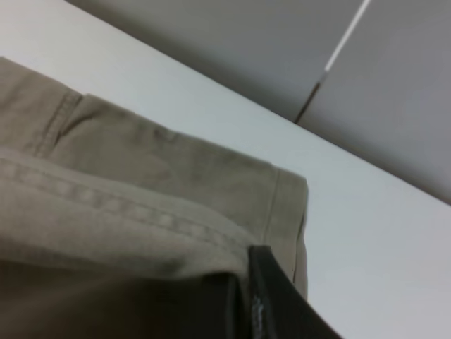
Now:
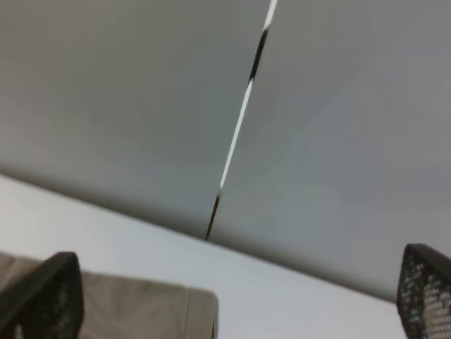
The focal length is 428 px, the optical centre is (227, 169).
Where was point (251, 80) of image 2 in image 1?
out of view
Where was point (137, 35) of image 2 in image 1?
out of view
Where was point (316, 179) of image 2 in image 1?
out of view
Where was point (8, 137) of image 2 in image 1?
out of view
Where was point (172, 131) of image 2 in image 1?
out of view
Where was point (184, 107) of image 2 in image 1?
out of view
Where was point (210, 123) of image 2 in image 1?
out of view
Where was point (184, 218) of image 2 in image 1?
[275, 96]
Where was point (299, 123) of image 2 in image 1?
out of view
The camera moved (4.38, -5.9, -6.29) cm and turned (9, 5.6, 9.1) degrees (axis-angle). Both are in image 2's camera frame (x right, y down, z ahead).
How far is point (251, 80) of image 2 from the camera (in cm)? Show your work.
Same point in image 1: out of view, so can't triangulate
Depth ≈ 32.7 cm
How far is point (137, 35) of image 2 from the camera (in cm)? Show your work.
Same point in image 1: out of view, so can't triangulate
Depth ≈ 32.1 cm
